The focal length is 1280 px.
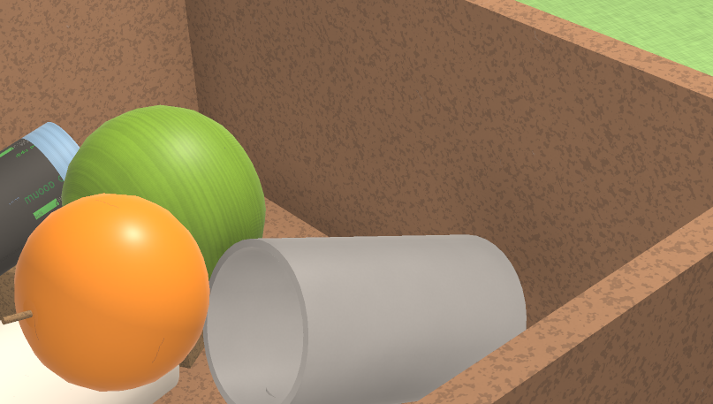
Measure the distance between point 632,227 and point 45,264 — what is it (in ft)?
0.740

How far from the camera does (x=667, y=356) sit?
0.380 metres

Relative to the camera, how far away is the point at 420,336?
0.485m

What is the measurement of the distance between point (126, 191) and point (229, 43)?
0.214 m

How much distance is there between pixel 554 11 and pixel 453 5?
0.394 m

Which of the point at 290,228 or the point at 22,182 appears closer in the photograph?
the point at 22,182

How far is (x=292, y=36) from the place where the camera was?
0.632 m

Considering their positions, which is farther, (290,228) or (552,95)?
(290,228)

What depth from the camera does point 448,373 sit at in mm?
502

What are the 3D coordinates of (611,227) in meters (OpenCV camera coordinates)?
(0.102, 0.010, 0.513)

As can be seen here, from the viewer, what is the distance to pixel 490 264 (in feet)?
1.707

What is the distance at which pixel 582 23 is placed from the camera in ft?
2.923

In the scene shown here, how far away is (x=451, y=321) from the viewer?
0.495 metres

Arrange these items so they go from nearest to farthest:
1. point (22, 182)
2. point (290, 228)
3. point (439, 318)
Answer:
point (439, 318) < point (22, 182) < point (290, 228)

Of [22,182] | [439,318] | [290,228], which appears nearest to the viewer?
[439,318]

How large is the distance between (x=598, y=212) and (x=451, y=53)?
93mm

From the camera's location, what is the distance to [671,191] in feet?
1.577

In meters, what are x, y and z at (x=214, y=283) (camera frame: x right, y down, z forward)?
(-0.055, 0.031, 0.496)

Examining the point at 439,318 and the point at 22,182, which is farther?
the point at 22,182

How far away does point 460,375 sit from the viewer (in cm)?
33.2

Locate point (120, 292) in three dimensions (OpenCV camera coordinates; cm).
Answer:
(-7.7, 2.9, 42.1)

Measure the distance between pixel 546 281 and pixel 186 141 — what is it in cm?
17.1

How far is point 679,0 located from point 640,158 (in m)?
0.464
